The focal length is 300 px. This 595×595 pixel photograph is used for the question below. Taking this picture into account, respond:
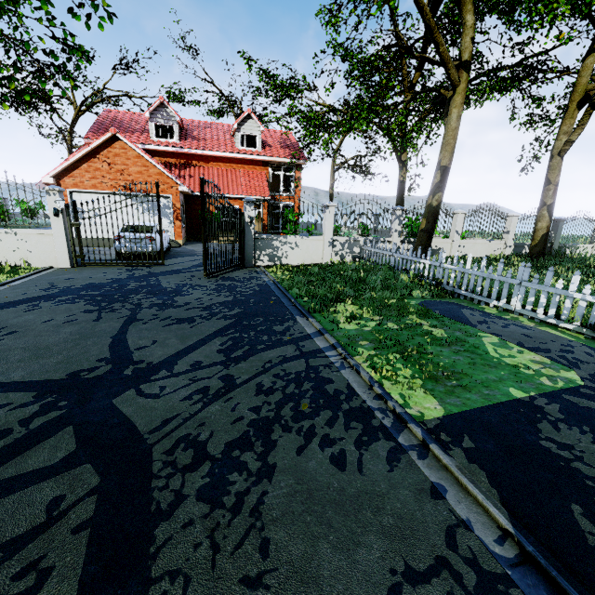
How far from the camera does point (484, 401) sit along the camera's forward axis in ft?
11.2

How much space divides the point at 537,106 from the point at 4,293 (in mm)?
25390

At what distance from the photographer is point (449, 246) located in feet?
47.4

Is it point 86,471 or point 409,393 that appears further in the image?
point 409,393

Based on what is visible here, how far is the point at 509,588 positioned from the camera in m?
1.72

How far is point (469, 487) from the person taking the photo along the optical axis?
7.59 feet

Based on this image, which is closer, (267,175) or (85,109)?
(267,175)

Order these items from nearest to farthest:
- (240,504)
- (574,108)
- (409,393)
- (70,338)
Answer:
(240,504)
(409,393)
(70,338)
(574,108)

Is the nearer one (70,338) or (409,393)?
(409,393)

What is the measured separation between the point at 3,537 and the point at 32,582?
43cm

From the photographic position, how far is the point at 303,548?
185 centimetres

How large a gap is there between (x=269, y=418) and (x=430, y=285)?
7.49 m

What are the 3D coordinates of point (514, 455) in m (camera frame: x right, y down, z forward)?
(1.94, 1.40, 2.65)

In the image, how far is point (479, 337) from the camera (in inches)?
202

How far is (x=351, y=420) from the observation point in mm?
3072

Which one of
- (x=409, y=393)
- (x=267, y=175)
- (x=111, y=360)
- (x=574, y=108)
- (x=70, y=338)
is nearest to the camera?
(x=409, y=393)

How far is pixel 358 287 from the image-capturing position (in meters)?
8.39

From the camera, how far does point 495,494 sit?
2.30 metres

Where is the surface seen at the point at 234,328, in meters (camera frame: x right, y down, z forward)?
(-1.13, 0.56, 5.36)

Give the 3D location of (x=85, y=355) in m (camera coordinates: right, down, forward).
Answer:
(-2.94, 0.81, 4.13)

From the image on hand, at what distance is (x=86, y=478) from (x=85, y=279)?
7.96 meters

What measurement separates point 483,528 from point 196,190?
22.4 m

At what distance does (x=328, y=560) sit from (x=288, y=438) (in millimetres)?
1047
